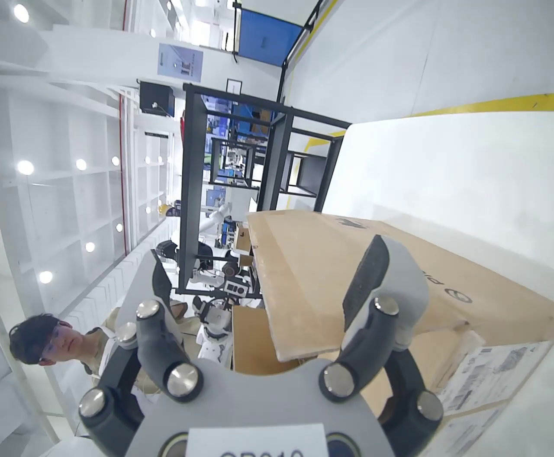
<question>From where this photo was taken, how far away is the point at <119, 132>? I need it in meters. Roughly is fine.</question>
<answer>Roughly 4.48 m from the viewpoint.</answer>
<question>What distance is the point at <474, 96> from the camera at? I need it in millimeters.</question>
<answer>774 mm, roughly.</answer>
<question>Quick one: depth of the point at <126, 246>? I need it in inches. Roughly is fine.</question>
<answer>Approximately 203 in.</answer>
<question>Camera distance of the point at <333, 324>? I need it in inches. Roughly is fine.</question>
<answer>Close to 4 in.</answer>
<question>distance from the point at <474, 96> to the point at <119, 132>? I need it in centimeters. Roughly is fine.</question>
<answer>Just about 584 cm.</answer>
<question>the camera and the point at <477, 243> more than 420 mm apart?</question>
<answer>No</answer>
